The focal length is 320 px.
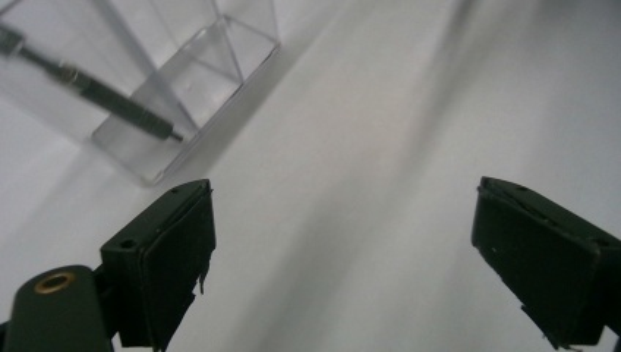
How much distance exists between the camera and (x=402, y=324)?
0.467 feet

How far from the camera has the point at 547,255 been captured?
0.225 ft

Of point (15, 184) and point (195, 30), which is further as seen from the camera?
point (195, 30)

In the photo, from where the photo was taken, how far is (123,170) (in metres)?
0.181

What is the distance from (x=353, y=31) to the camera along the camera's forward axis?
0.215 metres

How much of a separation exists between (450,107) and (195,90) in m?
0.157

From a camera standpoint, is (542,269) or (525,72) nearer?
(542,269)

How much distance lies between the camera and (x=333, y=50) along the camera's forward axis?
8.23 inches

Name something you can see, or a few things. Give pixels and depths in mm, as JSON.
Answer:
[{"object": "holder", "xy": [192, 88], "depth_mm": 203}]

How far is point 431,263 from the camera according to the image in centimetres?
15.2

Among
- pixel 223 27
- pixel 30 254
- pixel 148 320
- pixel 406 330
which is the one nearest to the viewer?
pixel 148 320

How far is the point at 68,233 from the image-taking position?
168 mm

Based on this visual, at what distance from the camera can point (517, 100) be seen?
18.6 cm

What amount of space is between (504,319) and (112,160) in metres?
0.220

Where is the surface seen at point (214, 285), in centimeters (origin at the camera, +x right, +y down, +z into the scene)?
(-4.7, 5.3, 15.4)

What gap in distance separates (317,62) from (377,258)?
128mm

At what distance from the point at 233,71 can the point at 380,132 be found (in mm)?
103

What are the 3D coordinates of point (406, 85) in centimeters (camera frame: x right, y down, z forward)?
(5.9, -5.5, 19.5)
